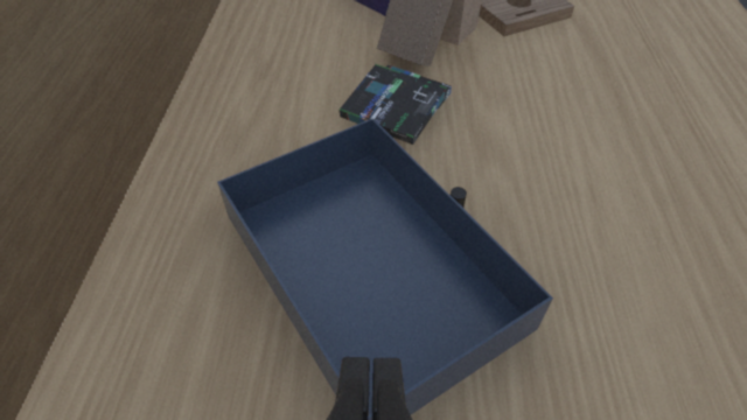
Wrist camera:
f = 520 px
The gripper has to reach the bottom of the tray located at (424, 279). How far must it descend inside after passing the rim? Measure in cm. 5.1 cm
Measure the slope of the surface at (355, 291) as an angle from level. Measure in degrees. 0 degrees
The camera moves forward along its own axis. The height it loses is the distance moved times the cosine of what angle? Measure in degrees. 41 degrees
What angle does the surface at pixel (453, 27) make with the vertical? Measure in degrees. 0 degrees
